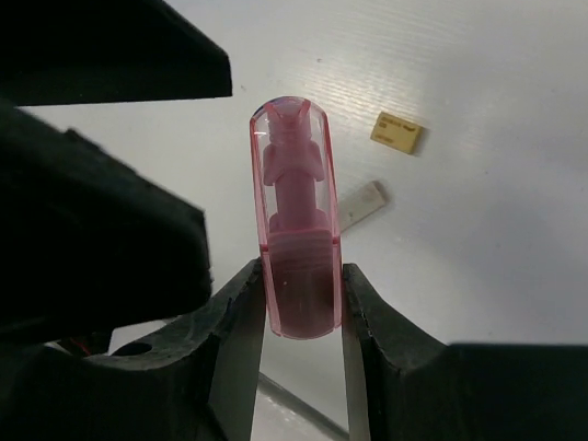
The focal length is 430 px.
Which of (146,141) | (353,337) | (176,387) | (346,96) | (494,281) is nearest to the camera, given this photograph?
(176,387)

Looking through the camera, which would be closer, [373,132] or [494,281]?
[494,281]

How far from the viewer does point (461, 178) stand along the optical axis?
29.7cm

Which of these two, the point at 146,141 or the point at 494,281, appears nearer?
the point at 494,281

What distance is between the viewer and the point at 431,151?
30.6cm

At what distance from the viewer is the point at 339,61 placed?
0.336m

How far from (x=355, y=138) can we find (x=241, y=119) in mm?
112

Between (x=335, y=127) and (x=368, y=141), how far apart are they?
0.101 ft

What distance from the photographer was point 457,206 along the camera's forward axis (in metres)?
0.300

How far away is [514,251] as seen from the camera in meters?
0.284

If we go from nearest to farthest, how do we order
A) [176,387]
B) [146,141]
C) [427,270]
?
[176,387]
[427,270]
[146,141]

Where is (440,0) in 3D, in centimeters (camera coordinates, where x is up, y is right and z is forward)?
(15.5, 10.3, 29.3)

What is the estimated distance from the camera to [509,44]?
0.274m

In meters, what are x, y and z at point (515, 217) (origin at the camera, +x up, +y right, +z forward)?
(0.002, 0.150, 0.281)

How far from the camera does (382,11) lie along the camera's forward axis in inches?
12.41

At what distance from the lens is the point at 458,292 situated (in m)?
0.305

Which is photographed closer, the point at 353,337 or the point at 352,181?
the point at 353,337

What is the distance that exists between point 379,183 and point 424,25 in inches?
4.64

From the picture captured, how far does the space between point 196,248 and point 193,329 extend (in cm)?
4.1

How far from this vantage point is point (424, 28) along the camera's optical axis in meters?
0.301

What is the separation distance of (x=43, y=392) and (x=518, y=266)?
0.301m

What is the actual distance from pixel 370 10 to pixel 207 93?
24.1 centimetres

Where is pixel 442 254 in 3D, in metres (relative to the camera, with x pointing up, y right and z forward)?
(-0.025, 0.109, 0.308)
